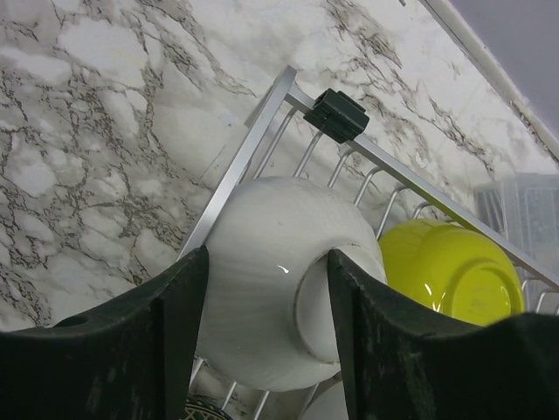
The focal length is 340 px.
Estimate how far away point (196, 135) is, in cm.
24.9
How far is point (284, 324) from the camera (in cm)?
14.3
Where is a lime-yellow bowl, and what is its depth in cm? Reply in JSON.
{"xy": [445, 266], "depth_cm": 19.7}
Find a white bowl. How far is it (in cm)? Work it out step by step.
Position in the image: (266, 336)
Opposite edges: (233, 379), (332, 191)
Size in pixels = √((332 - 233)² + (379 - 191)²) = 212 px
Actual size ≈ 9.7 cm
Distance = focal length × actual size / size in pixels = 340 × 9.7 / 212 = 15.6 cm
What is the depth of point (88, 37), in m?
0.23
